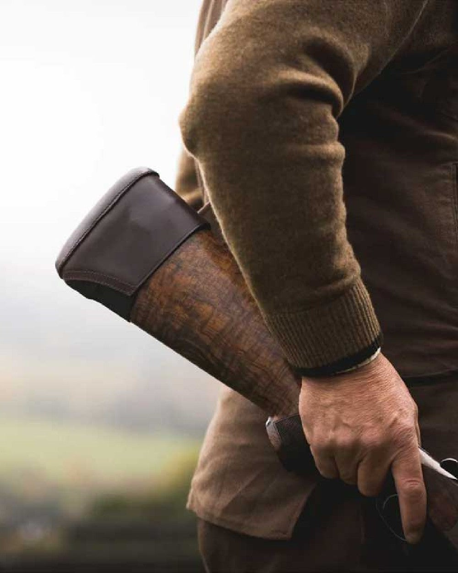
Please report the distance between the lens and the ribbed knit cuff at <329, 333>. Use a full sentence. Seen from the camera, the ribbed knit cuff at <329, 333> lies at a depth of 125.3 cm.
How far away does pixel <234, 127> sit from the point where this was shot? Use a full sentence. From the viewpoint of this photo, pixel <234, 127> is 120.7 cm away.
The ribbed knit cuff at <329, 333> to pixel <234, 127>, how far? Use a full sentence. As the crow flies, the ribbed knit cuff at <329, 333> to pixel <234, 127> is 20.5 cm.
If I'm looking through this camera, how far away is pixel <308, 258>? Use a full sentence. The distance between the lens and pixel <308, 258> is 122.7 cm.
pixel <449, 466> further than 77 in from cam Nope.
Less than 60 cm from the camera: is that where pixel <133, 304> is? Nope.
